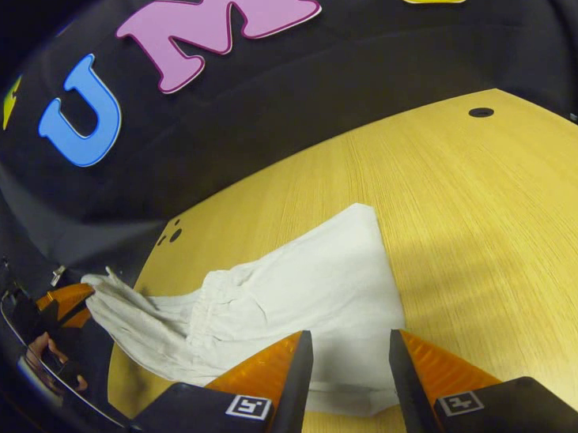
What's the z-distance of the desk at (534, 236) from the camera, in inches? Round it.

About 6in from the camera.

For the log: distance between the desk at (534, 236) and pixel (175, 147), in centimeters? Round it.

About 73cm.

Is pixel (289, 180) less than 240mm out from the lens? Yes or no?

No

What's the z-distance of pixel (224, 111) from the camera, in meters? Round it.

0.52m, roughly.

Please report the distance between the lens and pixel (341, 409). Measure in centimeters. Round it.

I'd say 15cm.

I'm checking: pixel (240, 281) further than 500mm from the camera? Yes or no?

No

